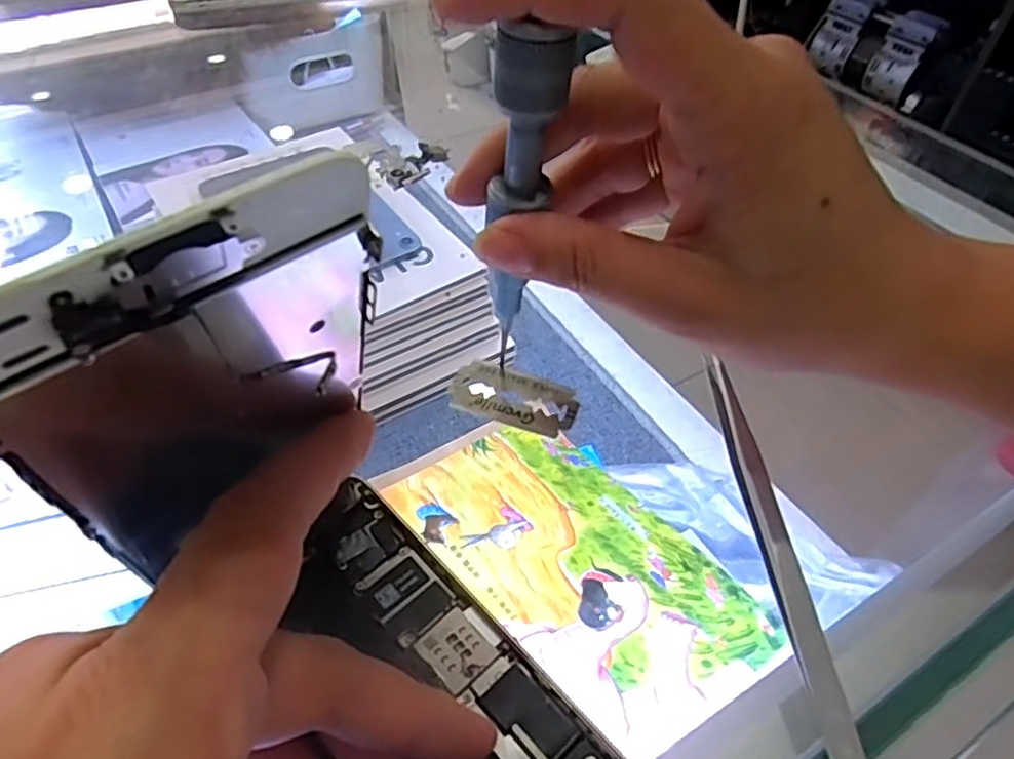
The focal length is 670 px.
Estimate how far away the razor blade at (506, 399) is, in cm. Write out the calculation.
Opposite edges: (452, 379), (576, 417)
Actual span: about 4.3 cm
Span in the image = sqrt((576 - 452)^2 + (417 - 379)^2) = 130 px
Depth = focal length * actual span / span in the image = 670 * 4.3 / 130 = 22.2 cm
